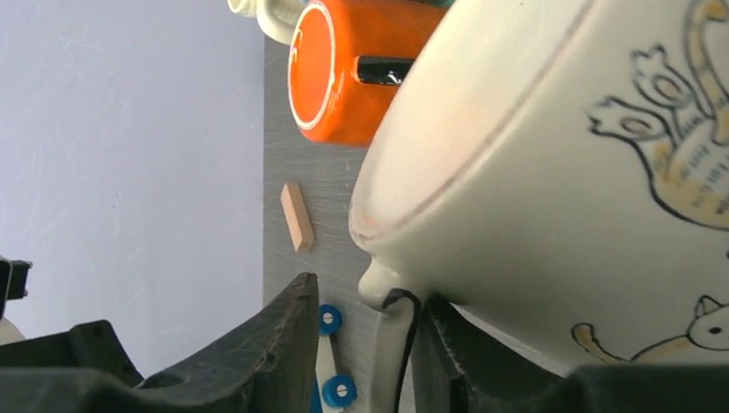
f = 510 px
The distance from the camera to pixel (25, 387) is 33 millimetres.
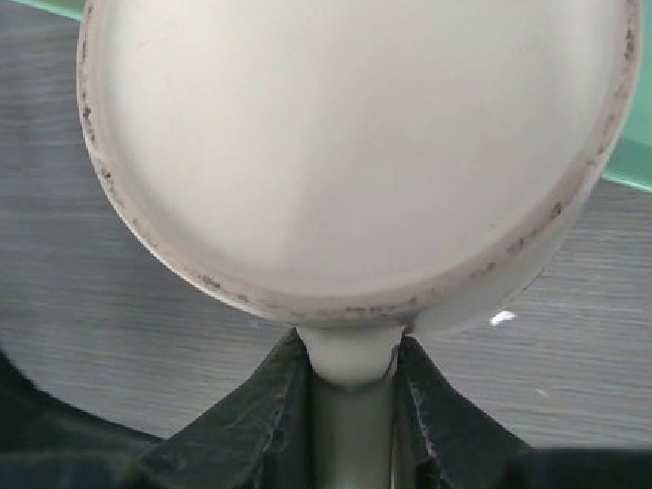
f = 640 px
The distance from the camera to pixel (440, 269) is 98 millimetres.
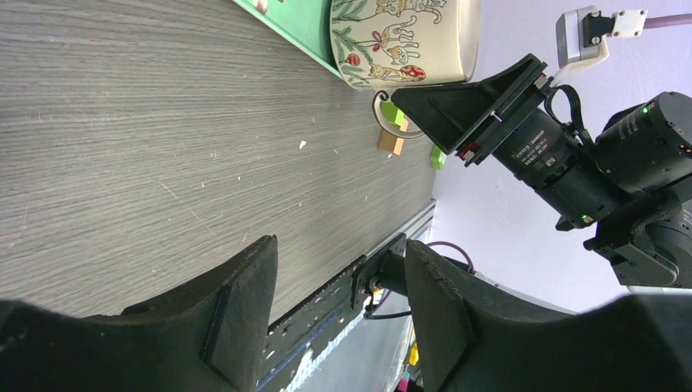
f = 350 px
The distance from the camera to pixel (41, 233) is 174 millimetres.
